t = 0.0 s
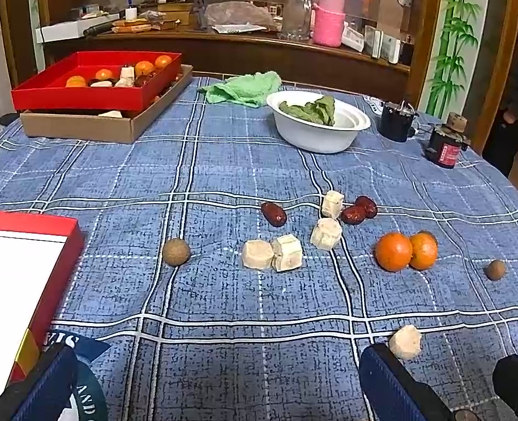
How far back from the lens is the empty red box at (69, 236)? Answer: about 24.0 centimetres
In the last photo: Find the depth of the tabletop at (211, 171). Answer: about 38.9 centimetres
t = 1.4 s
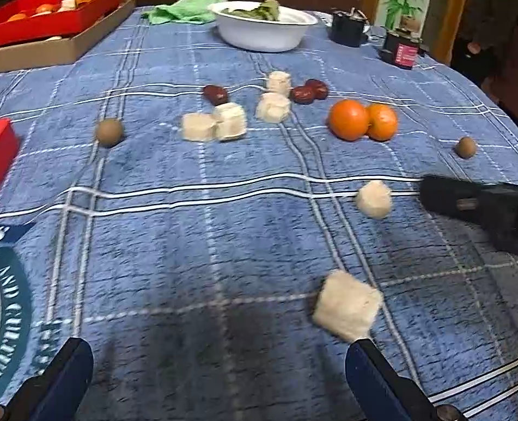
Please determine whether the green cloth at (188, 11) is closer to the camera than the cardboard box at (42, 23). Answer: no
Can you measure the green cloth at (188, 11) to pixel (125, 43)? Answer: about 16.5 centimetres
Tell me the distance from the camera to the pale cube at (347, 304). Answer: about 14.0 centimetres
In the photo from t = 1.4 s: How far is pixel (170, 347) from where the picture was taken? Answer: about 13.5 centimetres
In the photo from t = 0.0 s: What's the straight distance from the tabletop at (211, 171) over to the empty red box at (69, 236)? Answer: about 18.9 centimetres
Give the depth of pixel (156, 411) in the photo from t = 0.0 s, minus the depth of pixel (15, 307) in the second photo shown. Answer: 3.8 centimetres
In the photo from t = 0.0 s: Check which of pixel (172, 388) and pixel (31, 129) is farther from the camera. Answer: pixel (31, 129)
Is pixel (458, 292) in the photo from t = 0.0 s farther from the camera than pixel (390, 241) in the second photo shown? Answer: yes
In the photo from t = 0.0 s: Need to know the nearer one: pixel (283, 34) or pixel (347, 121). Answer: pixel (347, 121)
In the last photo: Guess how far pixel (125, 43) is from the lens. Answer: about 42.5 centimetres
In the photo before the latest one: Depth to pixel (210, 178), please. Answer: about 37.6 centimetres
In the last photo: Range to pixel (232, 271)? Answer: about 16.8 centimetres
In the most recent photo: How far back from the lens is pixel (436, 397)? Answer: about 13.0 centimetres
